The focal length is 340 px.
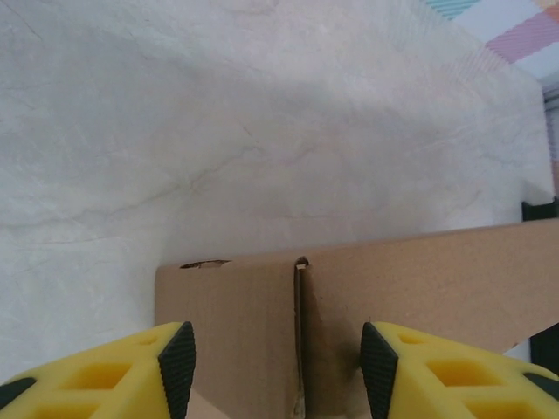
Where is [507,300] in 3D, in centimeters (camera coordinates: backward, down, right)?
(-15.6, 4.1, 10.7)

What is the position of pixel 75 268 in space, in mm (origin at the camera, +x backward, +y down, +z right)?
(-202, 34, -118)

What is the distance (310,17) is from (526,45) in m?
0.41

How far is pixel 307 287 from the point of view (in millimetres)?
97

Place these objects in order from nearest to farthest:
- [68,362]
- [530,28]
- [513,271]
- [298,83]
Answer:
[68,362] < [513,271] < [298,83] < [530,28]

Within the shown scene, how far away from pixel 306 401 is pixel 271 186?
0.20 m

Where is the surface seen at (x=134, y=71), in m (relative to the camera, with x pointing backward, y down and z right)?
(-0.238, -0.097, -0.097)

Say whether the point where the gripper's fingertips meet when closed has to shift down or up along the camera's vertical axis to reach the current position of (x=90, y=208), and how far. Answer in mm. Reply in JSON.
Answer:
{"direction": "up", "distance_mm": 37}

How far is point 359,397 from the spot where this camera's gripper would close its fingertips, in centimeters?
2.9

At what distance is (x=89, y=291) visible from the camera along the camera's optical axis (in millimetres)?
204

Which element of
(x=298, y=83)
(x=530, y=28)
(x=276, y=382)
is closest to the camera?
(x=276, y=382)

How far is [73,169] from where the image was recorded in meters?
0.21

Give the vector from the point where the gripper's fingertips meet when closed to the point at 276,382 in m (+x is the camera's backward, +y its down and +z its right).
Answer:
(-0.005, 0.014, 0.000)

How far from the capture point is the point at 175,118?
24.9 centimetres

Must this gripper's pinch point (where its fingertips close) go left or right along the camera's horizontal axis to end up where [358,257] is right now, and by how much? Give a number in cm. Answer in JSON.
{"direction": "right", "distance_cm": 2.6}

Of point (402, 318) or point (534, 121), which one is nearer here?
point (402, 318)

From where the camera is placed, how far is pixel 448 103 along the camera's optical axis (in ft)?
1.47

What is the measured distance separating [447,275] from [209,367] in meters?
0.10

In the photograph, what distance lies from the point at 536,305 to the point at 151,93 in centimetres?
26.6

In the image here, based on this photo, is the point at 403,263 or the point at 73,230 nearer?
the point at 403,263

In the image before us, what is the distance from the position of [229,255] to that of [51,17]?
0.19 meters

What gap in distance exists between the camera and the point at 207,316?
0.471 feet

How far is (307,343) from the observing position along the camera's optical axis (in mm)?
95

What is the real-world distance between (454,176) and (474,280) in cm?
32.7

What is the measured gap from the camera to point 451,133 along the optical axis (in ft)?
1.44

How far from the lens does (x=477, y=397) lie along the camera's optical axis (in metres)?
0.06

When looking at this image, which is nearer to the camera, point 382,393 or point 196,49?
point 382,393
